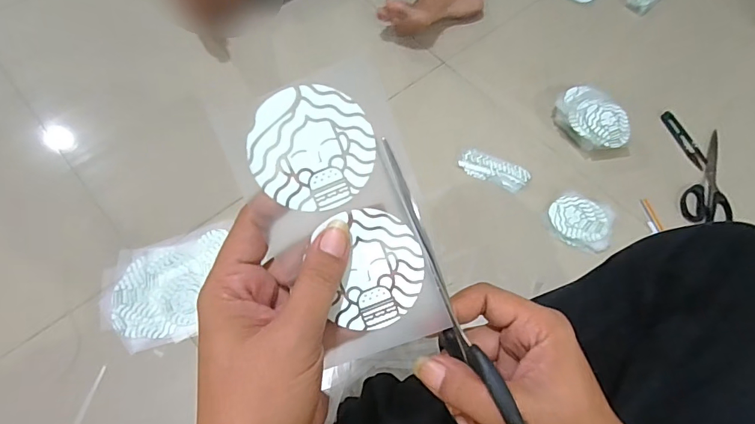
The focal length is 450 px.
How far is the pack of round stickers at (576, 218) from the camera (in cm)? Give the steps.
Edge pixels: (546, 212), (611, 230)
Real size parallel to the image plane ≈ 10.2 cm
Size in pixels = √((611 - 546)² + (230 - 212)²) = 67 px
Depth = focal length × real size / size in pixels = 450 × 10.2 / 67 = 68.5 cm
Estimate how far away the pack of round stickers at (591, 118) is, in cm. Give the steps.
Edge pixels: (561, 93), (626, 154)
Real size parallel to the image plane ≈ 15.0 cm
Size in pixels = √((626 - 561)² + (154 - 93)²) = 89 px
Depth = focal length × real size / size in pixels = 450 × 15.0 / 89 = 75.8 cm
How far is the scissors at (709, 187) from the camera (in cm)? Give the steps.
Edge pixels: (715, 129), (732, 221)
Real size parallel to the image plane ≈ 15.4 cm
Size in pixels = √((732 - 715)² + (221 - 129)²) = 94 px
Depth = focal length × real size / size in pixels = 450 × 15.4 / 94 = 73.7 cm
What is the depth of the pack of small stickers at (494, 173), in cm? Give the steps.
Edge pixels: (460, 157), (527, 183)
Real size parallel to the image plane ≈ 11.5 cm
Size in pixels = √((527 - 460)² + (183 - 157)²) = 72 px
Depth = focal length × real size / size in pixels = 450 × 11.5 / 72 = 71.9 cm
